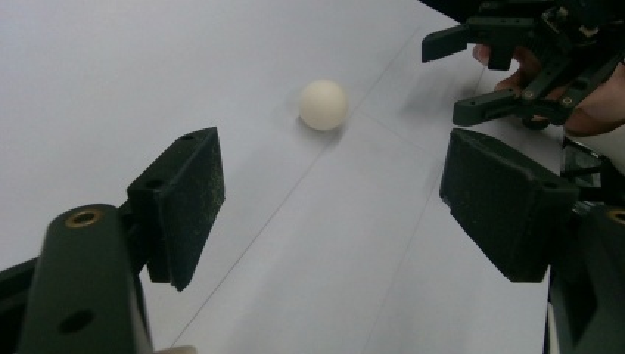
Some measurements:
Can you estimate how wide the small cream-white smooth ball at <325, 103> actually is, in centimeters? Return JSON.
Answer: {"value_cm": 3.8}
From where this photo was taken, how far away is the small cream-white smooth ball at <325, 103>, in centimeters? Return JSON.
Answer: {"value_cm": 24.4}
